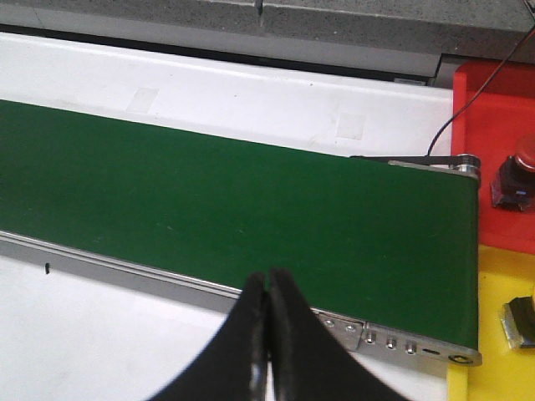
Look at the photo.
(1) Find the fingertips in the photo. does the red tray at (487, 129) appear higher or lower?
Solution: higher
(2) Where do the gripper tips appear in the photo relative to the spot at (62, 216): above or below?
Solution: below
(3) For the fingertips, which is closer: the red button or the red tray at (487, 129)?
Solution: red button
